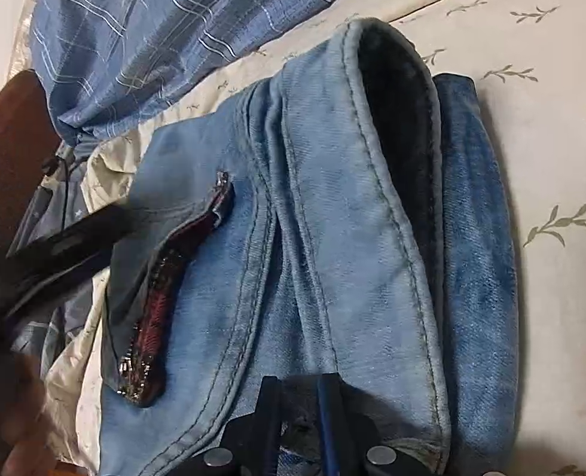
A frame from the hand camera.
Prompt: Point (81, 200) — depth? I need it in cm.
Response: 58.0 centimetres

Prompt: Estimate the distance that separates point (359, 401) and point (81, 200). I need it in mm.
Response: 637 millimetres

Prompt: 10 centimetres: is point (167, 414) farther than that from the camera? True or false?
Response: true

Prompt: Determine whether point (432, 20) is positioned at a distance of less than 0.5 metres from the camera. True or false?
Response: true

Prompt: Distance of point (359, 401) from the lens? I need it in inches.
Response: 3.8 inches

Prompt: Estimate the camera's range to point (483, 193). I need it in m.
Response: 0.103 metres

